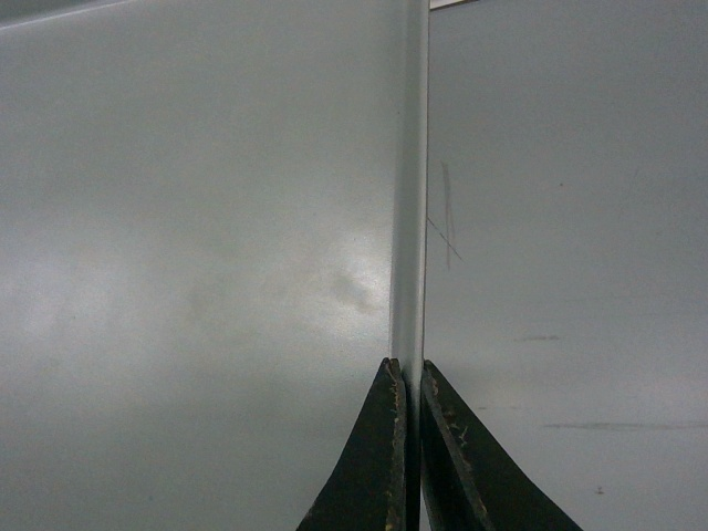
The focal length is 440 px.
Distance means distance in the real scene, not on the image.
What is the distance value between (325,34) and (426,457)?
5.13 inches

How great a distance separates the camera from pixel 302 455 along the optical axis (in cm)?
10.6

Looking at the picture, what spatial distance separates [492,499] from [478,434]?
0.51 inches

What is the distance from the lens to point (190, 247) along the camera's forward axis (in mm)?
130

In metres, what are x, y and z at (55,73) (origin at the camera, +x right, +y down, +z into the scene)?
(-0.122, -0.080, 0.176)

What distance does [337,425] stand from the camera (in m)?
0.107

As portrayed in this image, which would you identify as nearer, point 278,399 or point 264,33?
point 278,399

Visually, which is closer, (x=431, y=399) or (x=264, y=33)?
(x=431, y=399)

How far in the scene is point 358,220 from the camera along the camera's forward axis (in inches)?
4.74

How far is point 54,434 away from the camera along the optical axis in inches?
4.90

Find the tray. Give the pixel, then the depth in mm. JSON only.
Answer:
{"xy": [222, 278], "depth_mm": 125}

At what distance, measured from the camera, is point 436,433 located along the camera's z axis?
0.077m

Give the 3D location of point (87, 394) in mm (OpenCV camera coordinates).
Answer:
(-77, 34, 124)

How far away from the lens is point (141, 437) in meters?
0.116

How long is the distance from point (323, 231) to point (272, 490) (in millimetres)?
66

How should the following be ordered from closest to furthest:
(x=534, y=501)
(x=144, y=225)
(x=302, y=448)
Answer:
(x=534, y=501) → (x=302, y=448) → (x=144, y=225)

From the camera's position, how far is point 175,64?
0.513 feet
